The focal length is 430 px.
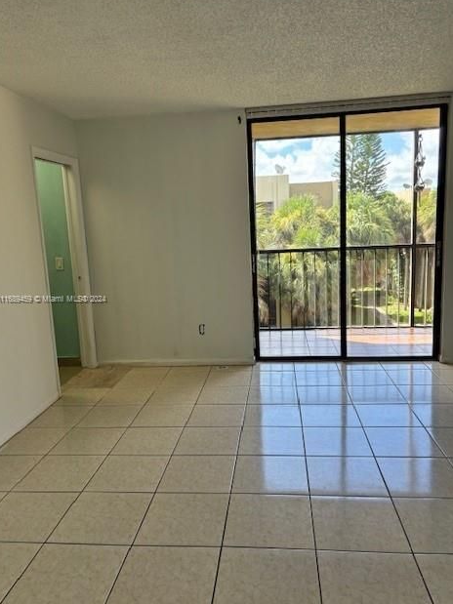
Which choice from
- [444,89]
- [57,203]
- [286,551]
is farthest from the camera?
[57,203]

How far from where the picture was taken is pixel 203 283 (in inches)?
165

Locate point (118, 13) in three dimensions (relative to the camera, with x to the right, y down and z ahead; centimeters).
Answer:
(-53, -142, 208)

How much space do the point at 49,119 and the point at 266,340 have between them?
3097 mm

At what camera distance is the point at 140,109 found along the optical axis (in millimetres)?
3775

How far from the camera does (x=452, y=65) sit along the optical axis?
9.73ft

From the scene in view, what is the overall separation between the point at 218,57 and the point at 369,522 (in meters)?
2.70

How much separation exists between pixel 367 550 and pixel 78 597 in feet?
3.71

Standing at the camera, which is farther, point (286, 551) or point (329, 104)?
point (329, 104)

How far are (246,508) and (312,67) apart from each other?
2.75 meters

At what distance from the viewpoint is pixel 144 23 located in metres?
2.19

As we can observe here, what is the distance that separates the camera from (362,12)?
2151mm

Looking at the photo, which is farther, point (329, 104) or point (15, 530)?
point (329, 104)

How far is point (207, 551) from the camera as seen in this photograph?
1768mm

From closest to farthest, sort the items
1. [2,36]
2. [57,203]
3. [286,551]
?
[286,551]
[2,36]
[57,203]

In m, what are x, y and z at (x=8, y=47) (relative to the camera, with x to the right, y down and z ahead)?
(-1.22, -1.43, 2.39)

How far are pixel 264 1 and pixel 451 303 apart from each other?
3.08 meters

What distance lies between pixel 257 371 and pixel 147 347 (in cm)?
116

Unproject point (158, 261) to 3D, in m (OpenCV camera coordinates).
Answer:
(-0.67, -0.41, 4.21)

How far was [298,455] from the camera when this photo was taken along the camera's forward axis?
97.8 inches

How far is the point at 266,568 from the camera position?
167cm

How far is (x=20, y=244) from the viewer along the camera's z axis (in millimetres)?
3102

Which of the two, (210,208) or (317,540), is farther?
(210,208)
